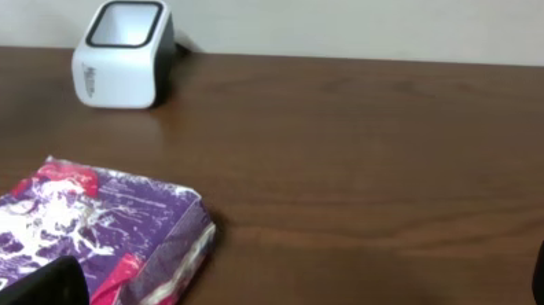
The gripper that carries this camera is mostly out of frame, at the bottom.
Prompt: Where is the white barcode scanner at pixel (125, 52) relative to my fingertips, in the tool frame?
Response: left 0.183 m, down 0.050 m, forward 0.378 m

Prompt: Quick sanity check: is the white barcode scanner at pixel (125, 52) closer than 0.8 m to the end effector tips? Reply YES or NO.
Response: YES

